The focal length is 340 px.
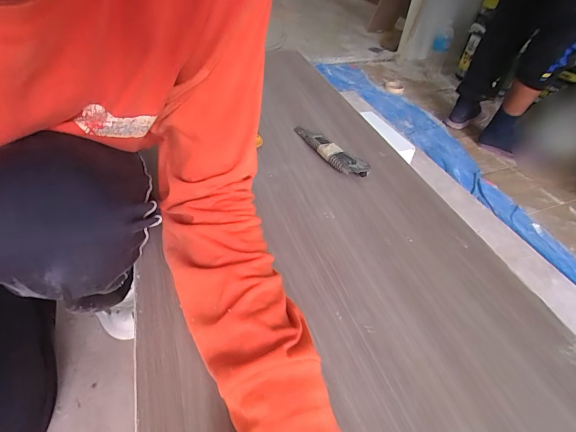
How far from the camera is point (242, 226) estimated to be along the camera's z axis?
12.20 inches

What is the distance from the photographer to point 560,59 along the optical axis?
962 millimetres

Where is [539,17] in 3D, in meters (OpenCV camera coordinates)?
(0.707, -0.556, 0.952)

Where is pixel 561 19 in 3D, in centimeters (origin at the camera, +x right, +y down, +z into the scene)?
(74.9, -54.0, 93.1)

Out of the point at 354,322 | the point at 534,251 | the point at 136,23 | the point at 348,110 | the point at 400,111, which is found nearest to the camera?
the point at 136,23

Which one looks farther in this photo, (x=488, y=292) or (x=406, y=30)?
(x=406, y=30)

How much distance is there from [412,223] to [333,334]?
19.2 cm

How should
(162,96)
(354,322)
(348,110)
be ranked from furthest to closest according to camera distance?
1. (348,110)
2. (354,322)
3. (162,96)

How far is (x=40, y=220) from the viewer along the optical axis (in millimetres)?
203

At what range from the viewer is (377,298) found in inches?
13.47

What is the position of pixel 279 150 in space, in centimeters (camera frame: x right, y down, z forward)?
(-1.3, -10.2, 52.6)

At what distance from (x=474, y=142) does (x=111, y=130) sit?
4.488 ft

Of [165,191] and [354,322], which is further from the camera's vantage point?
[165,191]

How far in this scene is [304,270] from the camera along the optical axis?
36.0 centimetres

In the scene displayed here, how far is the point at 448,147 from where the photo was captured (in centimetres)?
122.2

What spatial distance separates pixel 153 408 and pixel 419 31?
2020mm

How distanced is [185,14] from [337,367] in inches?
11.66

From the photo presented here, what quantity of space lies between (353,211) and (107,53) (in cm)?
30.9

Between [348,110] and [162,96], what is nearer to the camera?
[162,96]

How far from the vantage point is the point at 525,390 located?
285 millimetres

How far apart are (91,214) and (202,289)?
4.21 inches

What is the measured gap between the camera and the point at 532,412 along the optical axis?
10.75 inches

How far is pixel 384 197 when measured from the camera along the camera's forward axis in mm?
466
